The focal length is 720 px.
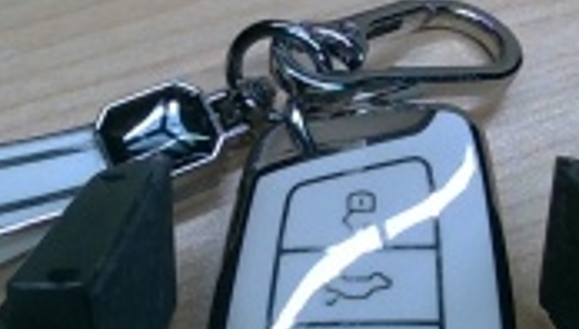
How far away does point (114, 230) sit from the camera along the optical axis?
0.242 feet

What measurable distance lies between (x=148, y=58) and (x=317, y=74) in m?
0.033

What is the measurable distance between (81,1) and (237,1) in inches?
1.13

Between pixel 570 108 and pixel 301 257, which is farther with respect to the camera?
pixel 570 108

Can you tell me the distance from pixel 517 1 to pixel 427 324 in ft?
0.240

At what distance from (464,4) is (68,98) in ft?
0.237

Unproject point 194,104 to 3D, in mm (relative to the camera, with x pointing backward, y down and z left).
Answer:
(-115, -9, 15)

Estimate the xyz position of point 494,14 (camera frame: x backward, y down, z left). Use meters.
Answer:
(-0.134, -0.028, -0.038)

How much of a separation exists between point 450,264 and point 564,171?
0.018 m

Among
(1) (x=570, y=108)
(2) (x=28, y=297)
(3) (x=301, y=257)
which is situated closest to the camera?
(2) (x=28, y=297)

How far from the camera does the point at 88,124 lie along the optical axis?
0.122 meters

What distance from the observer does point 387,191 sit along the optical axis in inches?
3.88

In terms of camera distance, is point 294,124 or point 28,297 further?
point 294,124

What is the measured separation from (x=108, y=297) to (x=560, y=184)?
56 millimetres

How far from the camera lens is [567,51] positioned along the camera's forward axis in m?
0.131

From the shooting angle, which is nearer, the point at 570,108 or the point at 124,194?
the point at 124,194

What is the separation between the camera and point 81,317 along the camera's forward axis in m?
0.065

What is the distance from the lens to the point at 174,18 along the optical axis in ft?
0.433

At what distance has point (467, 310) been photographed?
0.295 ft

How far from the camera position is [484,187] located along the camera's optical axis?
0.093 m

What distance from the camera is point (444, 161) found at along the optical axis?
10.0cm

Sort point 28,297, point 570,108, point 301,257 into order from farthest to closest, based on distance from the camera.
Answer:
point 570,108 → point 301,257 → point 28,297

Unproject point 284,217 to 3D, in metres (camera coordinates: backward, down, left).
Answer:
(-0.098, 0.007, 0.001)
